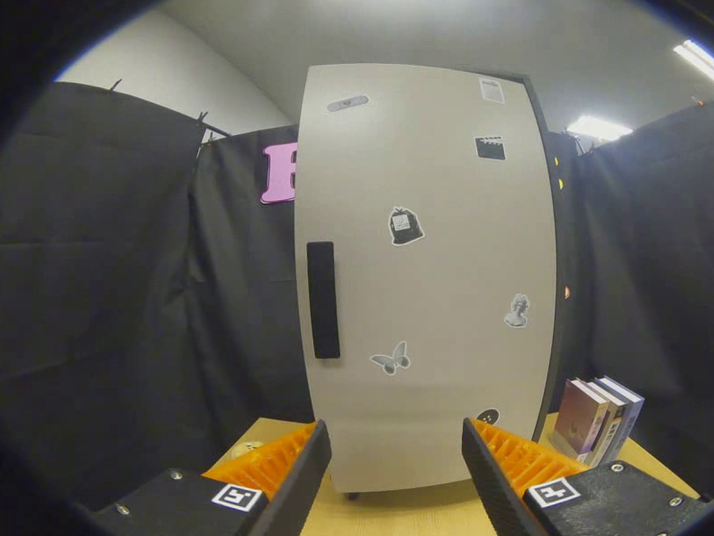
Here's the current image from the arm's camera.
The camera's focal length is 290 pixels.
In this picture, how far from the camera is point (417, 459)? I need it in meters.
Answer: 0.320 metres
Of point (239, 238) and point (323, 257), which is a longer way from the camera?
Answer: point (239, 238)
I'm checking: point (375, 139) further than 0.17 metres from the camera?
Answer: yes
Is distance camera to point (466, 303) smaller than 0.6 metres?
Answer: yes
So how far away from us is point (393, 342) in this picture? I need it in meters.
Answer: 0.324 metres
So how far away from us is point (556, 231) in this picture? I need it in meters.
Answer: 0.325 metres
